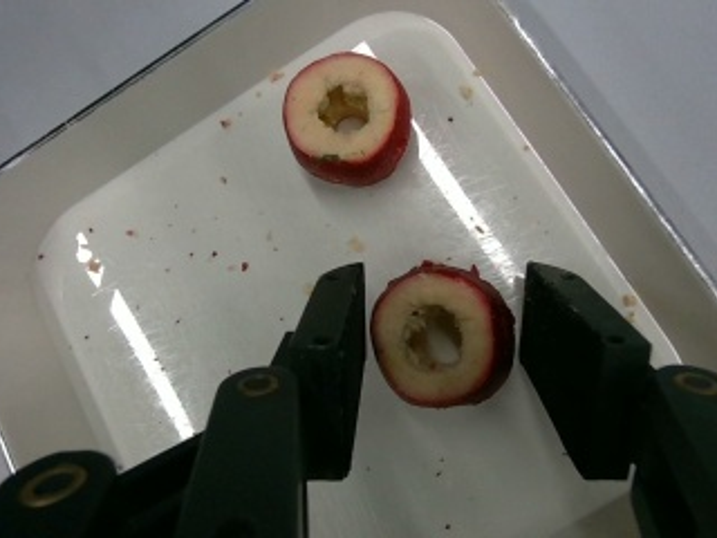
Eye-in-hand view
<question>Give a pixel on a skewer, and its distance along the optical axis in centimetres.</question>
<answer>I don't see the skewer anywhere in the frame.</answer>
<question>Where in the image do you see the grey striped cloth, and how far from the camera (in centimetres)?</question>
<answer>I don't see the grey striped cloth anywhere in the frame.</answer>
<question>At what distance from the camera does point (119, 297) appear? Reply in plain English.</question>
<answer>In camera coordinates, point (119, 297) has a depth of 13.6 cm.</answer>
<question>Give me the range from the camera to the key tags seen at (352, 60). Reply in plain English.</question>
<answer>No key tags in view, so I can't say.</answer>
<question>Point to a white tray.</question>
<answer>(63, 191)</answer>
